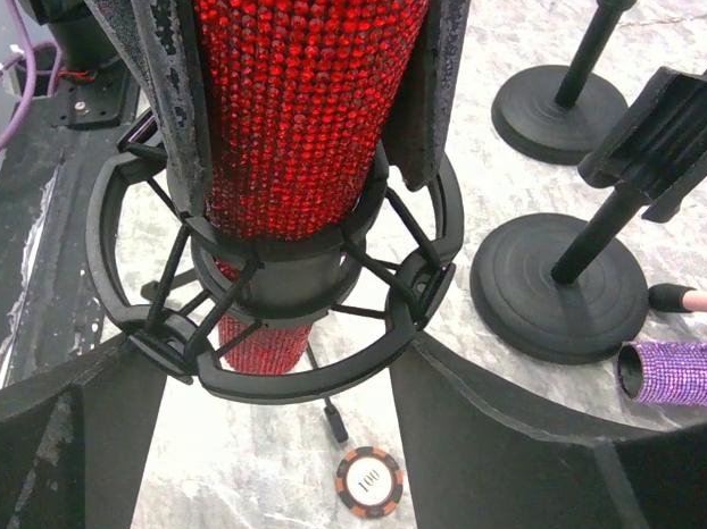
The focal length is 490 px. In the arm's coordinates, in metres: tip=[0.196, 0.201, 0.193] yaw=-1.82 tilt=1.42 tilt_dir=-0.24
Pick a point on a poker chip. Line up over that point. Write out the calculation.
Poker chip: pixel (371, 473)
Where the gripper would land: (275, 329)
Offset right in the image ≈ 0.036 m
Offset up in the image ≈ -0.013 m
Image right, in the arm's axes = (cos(yaw), sin(yaw)) = (cos(-1.82), sin(-1.82)) = (-0.247, -0.969)
Image up, in the arm's axes = (-sin(yaw), cos(yaw)) = (0.969, -0.247)
Move = offset right · image right + offset up · image up = 0.036 · (-0.247, -0.969) + (-0.013) · (0.969, -0.247) = (-0.021, -0.032) m
Target = tip + move = (0.196, 0.201) + (-0.021, -0.032) = (0.175, 0.169) m
Distance to move = √((-0.021)² + (-0.032)²) = 0.038 m
Lined up before moving (within 0.02 m)? 0.038 ≥ 0.02, so no
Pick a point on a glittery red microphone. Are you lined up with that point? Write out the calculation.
Glittery red microphone: pixel (304, 55)
Where the gripper would land: (275, 329)
Offset right in the image ≈ 0.016 m
Offset up in the image ≈ 0.003 m
Image right, in the arm's axes = (cos(yaw), sin(yaw)) = (cos(-1.82), sin(-1.82)) = (-0.247, -0.969)
Image up, in the arm's axes = (-sin(yaw), cos(yaw)) = (0.969, -0.247)
Move = offset right · image right + offset up · image up = 0.016 · (-0.247, -0.969) + 0.003 · (0.969, -0.247) = (-0.001, -0.016) m
Target = tip + move = (0.196, 0.201) + (-0.001, -0.016) = (0.195, 0.185) m
Distance to move = √((-0.001)² + (-0.016)²) = 0.016 m
Lined up (within 0.02 m)? 0.016 < 0.02, so yes
